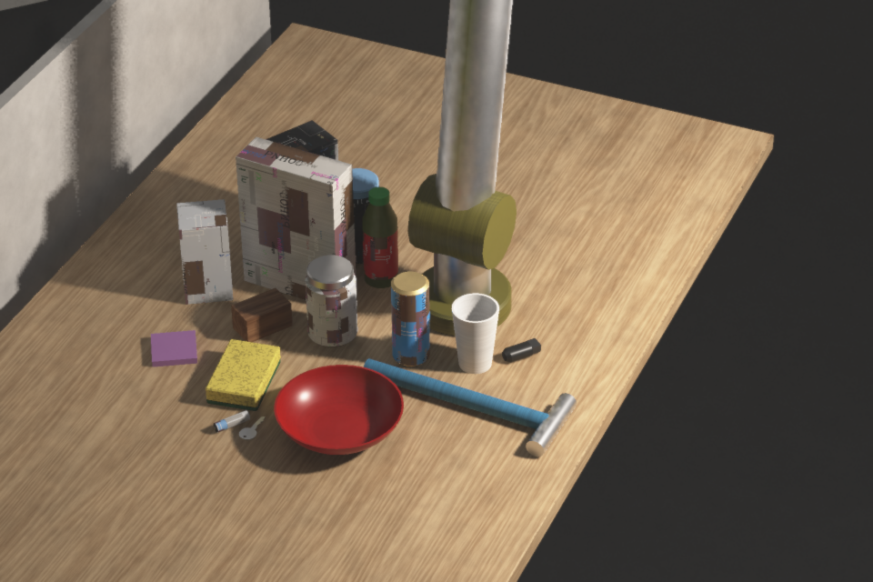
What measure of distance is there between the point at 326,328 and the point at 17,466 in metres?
0.475

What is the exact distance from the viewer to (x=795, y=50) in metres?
5.572

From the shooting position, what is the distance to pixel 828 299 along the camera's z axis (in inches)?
189.58

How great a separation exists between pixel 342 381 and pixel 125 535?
0.390 metres

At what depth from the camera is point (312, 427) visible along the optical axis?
3.213 m

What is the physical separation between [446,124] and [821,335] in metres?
1.701

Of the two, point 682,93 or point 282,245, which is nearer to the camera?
point 282,245

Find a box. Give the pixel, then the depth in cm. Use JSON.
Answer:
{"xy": [205, 251], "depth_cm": 338.3}

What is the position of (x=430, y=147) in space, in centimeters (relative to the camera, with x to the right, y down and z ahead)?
(-0.9, -22.8, 375.4)

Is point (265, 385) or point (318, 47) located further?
point (318, 47)

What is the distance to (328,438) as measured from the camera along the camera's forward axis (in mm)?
3195

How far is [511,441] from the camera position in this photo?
3.195m

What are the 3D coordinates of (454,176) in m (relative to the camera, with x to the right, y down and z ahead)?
(0.024, -0.158, 3.258)

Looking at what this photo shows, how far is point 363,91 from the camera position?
3.885 meters

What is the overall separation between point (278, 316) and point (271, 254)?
10.5cm

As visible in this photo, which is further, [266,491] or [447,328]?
[447,328]

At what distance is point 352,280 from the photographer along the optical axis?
3.313 metres

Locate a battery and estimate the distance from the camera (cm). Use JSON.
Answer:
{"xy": [231, 421], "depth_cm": 321.3}

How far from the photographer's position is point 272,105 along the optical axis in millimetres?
3855
